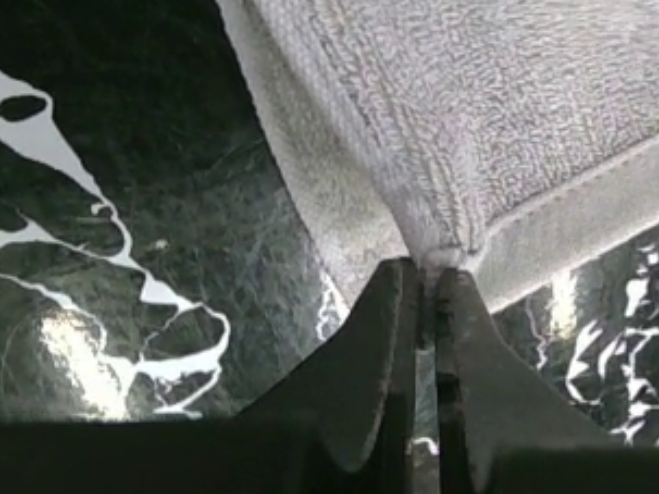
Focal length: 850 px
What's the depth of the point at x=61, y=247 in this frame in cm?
15.9
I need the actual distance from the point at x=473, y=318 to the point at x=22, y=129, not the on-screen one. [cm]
8.0
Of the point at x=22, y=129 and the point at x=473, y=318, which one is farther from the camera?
point at x=22, y=129
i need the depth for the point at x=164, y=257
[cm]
16.8
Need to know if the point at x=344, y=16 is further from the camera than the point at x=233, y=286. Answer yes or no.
No.
